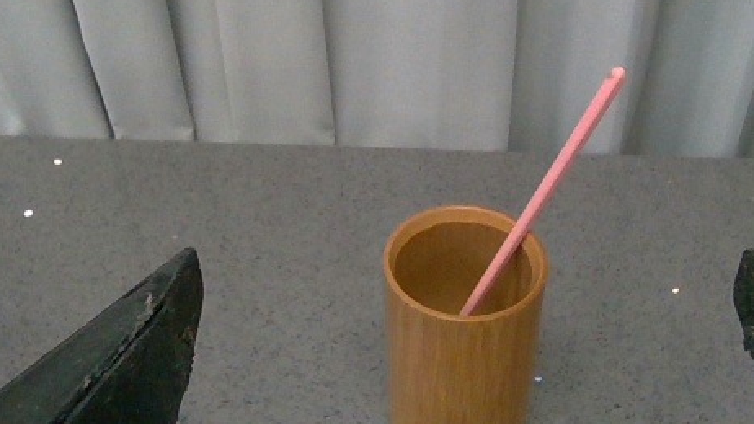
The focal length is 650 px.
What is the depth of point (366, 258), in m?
0.497
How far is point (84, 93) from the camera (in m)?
0.616
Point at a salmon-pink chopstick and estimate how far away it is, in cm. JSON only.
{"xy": [603, 100], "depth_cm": 31.0}
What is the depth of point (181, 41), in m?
0.604
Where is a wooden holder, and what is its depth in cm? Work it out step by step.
Pixel: (461, 372)
Opposite edges: (389, 343), (536, 343)
Size in pixels = 536 - 389 = 147 px
Actual size ~ 7.1 cm
Distance from the camera = focal length * actual size / size in pixels = 650 * 7.1 / 147 = 31.4 cm
